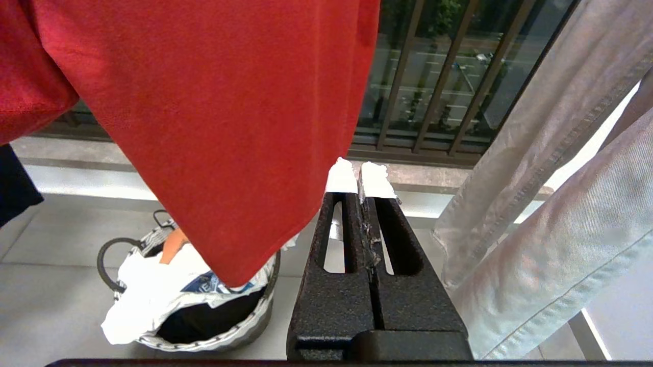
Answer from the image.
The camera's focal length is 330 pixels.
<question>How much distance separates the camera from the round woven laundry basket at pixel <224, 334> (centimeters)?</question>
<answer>70.6 centimeters</answer>
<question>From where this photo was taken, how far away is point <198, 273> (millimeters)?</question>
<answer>722 millimeters</answer>
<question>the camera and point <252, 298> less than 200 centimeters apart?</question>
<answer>Yes</answer>
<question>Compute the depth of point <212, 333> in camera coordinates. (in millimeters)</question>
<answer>737 millimeters</answer>
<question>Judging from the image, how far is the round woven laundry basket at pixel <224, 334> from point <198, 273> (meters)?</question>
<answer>0.144 meters</answer>
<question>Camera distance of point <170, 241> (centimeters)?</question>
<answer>78.0 centimeters</answer>
